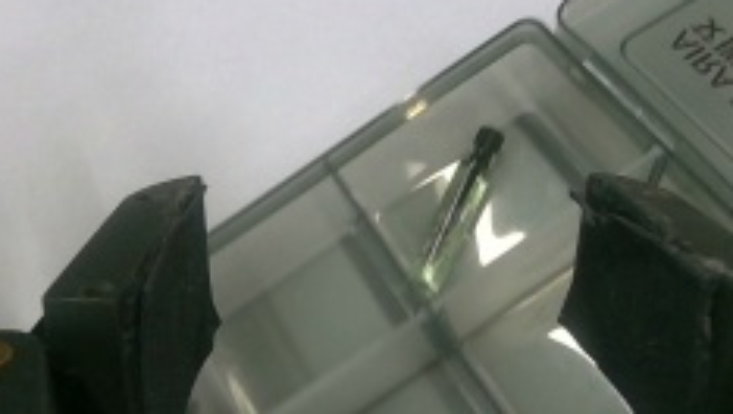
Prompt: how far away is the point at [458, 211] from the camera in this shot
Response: Close to 205 millimeters.

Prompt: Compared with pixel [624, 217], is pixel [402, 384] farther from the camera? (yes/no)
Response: Yes.

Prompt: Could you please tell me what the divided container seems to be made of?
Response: It seems to be made of translucent plastic.

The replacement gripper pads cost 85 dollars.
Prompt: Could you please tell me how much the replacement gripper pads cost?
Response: 85 dollars

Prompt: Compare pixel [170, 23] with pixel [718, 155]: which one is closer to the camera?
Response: It's pixel [718, 155].

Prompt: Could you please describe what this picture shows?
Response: Two dark gripper jaws are positioned over a translucent compartment box that holds a small, slender object with a dark end, all against a pale surface.

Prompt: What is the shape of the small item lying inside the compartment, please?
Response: Long, thin and roughly cylindrical.

